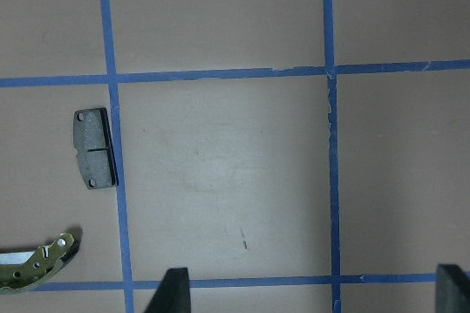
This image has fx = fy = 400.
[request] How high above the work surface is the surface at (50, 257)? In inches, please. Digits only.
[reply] 0.8
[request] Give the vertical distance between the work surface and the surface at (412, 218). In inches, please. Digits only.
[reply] 0.0
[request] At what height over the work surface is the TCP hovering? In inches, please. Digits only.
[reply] 11.6
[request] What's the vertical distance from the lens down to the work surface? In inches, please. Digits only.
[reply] 17.6
